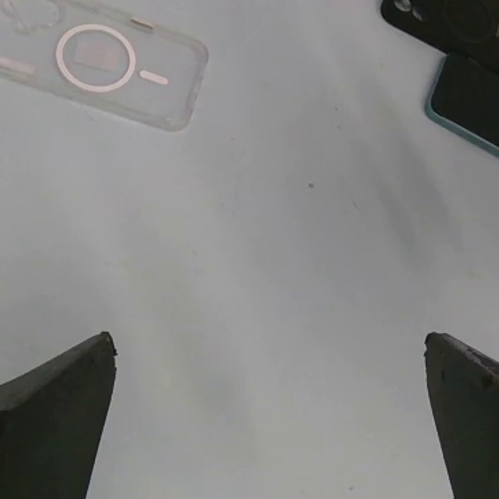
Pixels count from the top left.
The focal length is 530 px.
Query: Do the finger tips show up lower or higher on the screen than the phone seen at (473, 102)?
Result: lower
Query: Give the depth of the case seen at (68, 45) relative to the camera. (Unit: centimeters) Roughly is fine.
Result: approximately 38 cm
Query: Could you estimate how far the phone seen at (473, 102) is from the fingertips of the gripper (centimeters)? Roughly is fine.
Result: approximately 39 cm
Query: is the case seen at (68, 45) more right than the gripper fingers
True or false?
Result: false
